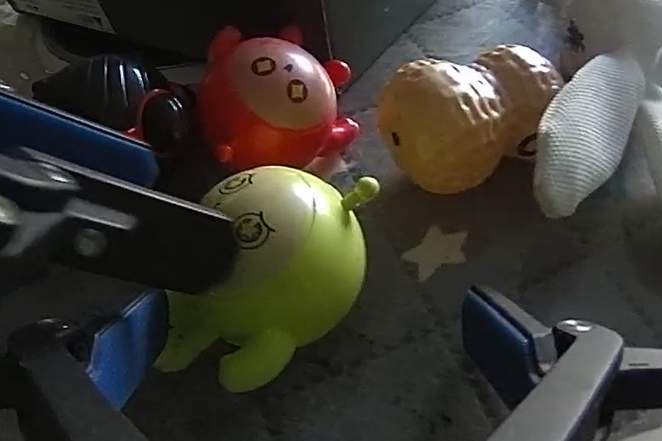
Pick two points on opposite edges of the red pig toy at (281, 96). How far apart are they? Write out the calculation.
Physical span: about 4.7 cm
Opposite edges: (197, 101), (336, 93)
Apparent span = sqrt((336 - 197)^2 + (101 - 93)^2) = 139 px
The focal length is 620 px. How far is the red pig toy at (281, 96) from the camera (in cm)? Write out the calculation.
Distance from the camera = focal length * physical span / apparent span = 620 * 4.7 / 139 = 21.0 cm
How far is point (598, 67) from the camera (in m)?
0.18
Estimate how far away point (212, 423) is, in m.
0.15
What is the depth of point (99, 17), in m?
0.32
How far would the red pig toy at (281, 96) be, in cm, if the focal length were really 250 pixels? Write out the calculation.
Distance from the camera = focal length * physical span / apparent span = 250 * 4.7 / 139 = 8.5 cm
